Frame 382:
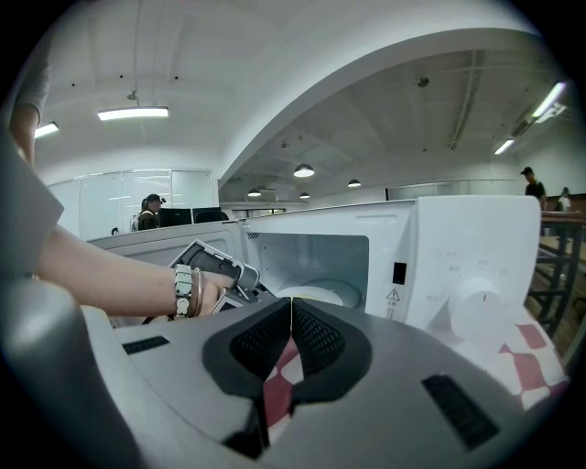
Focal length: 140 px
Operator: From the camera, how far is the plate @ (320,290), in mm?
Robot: Around 331 mm.
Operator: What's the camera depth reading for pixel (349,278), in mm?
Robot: Around 412 mm.
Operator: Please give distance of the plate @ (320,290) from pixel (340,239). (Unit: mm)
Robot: Around 190 mm.
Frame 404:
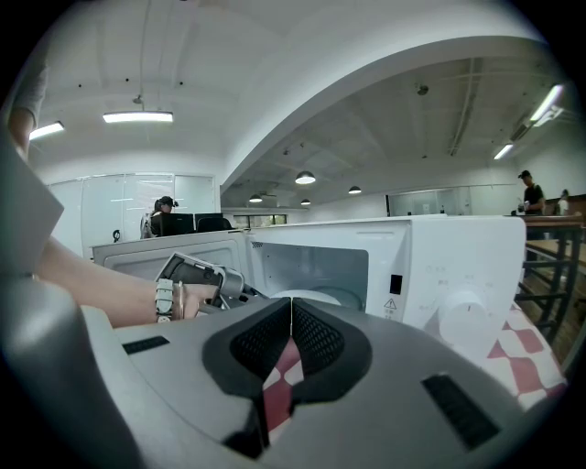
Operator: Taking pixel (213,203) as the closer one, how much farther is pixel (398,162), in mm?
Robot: Around 1114 mm.
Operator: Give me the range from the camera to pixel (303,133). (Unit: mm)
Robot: Around 3069 mm.
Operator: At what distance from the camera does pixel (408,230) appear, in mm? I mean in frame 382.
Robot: Around 100 mm.
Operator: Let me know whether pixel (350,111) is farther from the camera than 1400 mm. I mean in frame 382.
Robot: Yep.
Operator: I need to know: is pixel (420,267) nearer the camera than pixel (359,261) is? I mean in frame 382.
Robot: Yep.
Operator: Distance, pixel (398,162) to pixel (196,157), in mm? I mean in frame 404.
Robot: Around 6572 mm.
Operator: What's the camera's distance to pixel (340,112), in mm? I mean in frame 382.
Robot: Around 2468 mm.
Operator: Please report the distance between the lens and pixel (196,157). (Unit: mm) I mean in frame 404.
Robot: Around 2662 mm.
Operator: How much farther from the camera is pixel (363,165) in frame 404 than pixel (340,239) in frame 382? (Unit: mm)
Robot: 4616 mm.
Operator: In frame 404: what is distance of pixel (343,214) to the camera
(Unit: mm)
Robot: Around 6125 mm.
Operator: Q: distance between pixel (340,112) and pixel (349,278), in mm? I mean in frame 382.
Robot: Around 3676 mm.
